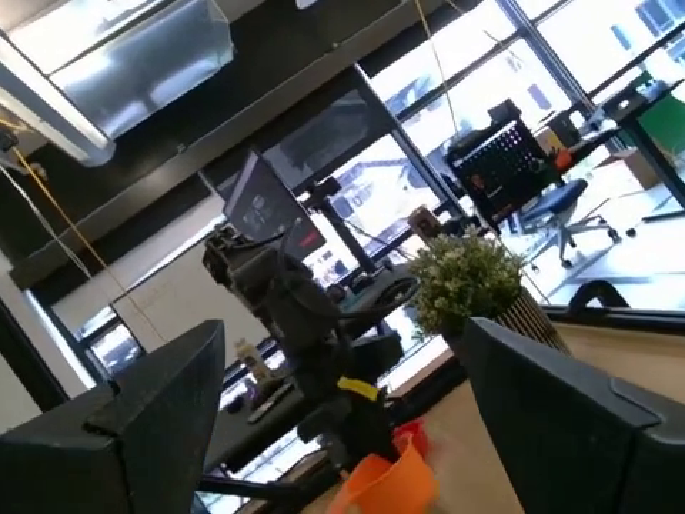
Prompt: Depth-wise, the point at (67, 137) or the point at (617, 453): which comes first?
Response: the point at (617, 453)

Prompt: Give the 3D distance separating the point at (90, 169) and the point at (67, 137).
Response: 121 centimeters

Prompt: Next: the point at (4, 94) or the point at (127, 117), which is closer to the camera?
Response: the point at (4, 94)

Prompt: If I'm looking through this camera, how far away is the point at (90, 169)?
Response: 332 centimeters

